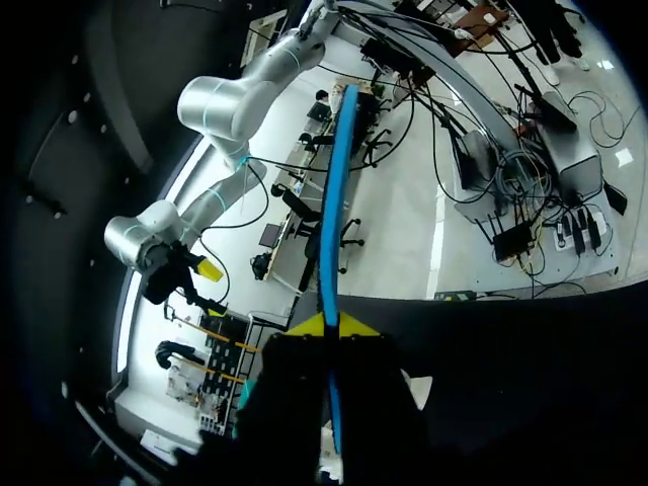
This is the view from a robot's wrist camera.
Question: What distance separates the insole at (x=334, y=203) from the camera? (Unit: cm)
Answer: 9cm

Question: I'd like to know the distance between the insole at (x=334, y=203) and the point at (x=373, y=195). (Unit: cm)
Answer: 262cm

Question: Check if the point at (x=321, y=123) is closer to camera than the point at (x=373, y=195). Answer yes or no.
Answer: No

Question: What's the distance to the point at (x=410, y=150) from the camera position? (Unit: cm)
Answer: 214cm

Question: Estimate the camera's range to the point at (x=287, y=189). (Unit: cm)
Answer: 236cm

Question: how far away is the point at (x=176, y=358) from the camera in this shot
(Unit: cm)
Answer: 198cm

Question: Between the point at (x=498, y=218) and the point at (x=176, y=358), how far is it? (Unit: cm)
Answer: 351cm

